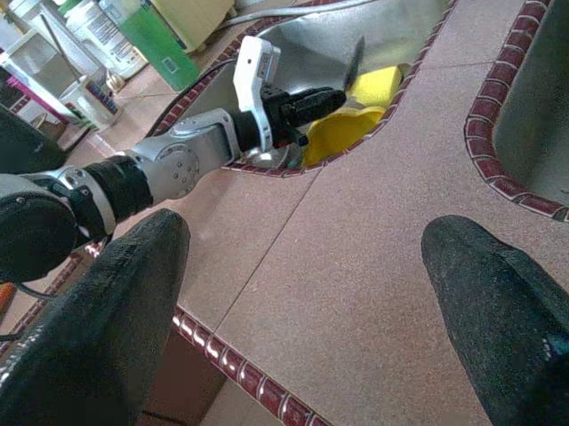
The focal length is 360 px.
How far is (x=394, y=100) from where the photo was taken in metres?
0.31

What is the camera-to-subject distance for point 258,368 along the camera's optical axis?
228mm

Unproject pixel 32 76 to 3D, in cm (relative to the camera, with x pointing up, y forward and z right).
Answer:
(29.9, 80.8, -57.0)

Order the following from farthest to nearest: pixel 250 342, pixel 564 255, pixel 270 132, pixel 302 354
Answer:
1. pixel 270 132
2. pixel 250 342
3. pixel 302 354
4. pixel 564 255

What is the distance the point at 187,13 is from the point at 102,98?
0.793 ft

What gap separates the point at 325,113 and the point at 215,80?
29.9 centimetres

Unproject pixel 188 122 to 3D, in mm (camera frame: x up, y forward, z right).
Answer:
(86, 355, -95)

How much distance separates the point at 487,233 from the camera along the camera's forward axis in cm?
8.4

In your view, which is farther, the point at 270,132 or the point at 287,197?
the point at 270,132

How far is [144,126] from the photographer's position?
62.7cm

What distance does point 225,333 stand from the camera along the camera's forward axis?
0.853 ft

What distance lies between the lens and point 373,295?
0.21m

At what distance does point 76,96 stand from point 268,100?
19.83 inches

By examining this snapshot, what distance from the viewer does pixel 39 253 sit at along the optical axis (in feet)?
0.79

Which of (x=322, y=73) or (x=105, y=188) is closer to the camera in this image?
(x=105, y=188)

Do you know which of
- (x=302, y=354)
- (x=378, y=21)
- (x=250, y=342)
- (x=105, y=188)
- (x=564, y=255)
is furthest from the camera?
(x=378, y=21)

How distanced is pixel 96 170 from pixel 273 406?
0.22 metres

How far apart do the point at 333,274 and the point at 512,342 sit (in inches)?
6.79

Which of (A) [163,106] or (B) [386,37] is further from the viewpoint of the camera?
(A) [163,106]

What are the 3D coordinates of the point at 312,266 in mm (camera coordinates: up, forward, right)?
(-41, 250, 20)

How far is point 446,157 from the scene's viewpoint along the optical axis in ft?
0.80

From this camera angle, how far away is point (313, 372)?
206mm

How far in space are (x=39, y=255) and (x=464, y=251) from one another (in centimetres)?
26.4
